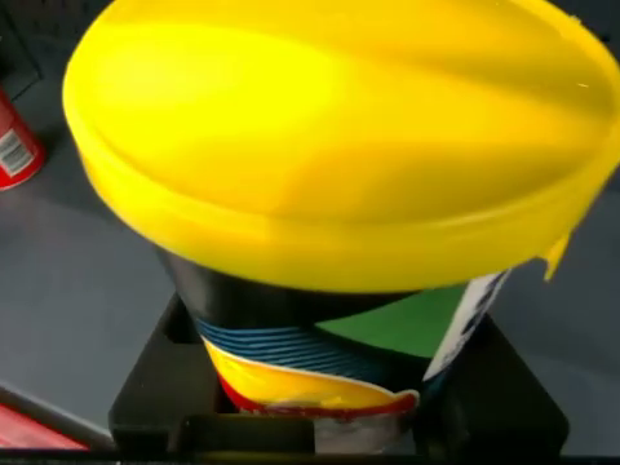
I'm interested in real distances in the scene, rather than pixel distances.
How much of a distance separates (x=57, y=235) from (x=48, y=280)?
0.136ft

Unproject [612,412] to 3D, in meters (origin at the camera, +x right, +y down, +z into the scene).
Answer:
(0.167, 0.100, 0.249)

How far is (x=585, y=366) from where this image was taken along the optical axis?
26.5 cm

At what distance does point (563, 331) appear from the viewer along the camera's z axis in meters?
0.28

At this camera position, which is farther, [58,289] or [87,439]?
[58,289]

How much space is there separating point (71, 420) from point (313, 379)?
0.800 ft

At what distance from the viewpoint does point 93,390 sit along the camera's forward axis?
252 millimetres

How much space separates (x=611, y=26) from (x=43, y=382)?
41.1 cm

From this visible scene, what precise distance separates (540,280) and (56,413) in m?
0.32

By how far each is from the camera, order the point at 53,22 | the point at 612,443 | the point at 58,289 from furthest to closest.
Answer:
the point at 53,22
the point at 58,289
the point at 612,443

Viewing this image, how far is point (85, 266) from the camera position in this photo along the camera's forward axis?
0.31 metres

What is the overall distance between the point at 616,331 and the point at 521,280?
0.192ft

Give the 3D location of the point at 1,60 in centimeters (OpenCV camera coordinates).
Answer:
(-33.8, -19.0, 44.6)

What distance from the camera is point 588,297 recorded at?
0.29 metres

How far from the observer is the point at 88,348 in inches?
10.56

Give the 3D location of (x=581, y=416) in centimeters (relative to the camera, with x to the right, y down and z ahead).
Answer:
(15.0, 10.2, 24.7)

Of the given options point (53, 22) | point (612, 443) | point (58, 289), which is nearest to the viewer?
point (612, 443)

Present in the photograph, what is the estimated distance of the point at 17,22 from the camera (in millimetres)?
416

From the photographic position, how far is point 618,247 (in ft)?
1.04

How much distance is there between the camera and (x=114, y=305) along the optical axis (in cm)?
28.7

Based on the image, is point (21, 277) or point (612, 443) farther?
point (21, 277)

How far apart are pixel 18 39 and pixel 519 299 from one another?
525mm

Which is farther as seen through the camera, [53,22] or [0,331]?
[53,22]
